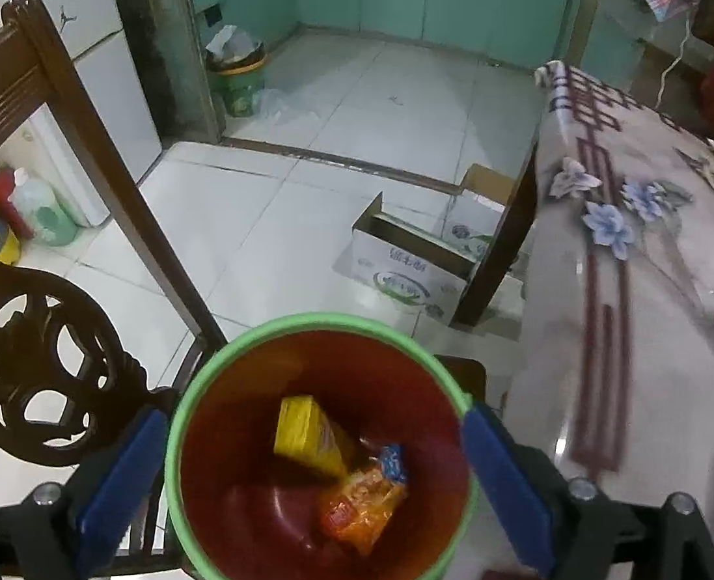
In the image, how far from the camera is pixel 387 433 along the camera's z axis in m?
0.429

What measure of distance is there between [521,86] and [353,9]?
1.124 m

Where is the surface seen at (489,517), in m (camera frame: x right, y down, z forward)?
(0.079, 0.129, 0.194)

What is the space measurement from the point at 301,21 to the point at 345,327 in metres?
2.651

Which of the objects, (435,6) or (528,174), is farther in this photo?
(435,6)

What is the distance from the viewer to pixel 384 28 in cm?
213.9

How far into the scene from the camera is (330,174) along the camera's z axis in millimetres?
1407

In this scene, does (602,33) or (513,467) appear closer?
(513,467)

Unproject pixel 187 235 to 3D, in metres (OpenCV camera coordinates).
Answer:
(-0.559, -0.186, 1.241)

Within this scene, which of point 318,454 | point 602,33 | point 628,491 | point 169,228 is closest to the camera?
point 628,491

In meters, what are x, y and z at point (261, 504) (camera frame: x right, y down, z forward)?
(-0.105, 0.247, 0.403)

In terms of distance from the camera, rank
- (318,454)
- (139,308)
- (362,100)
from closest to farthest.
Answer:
(318,454), (139,308), (362,100)

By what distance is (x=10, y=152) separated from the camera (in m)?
0.938

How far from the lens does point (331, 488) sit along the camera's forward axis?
436 millimetres

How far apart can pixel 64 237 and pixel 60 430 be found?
1.270m

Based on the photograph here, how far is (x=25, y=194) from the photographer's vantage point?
39.75 inches

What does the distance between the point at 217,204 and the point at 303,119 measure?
0.590 metres

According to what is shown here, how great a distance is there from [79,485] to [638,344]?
321 mm

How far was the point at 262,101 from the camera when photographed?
163.6cm

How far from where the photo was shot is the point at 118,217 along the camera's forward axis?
336 millimetres

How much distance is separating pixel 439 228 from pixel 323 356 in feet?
3.281

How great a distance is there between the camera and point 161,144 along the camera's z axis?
1.468m

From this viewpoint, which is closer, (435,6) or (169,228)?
(169,228)
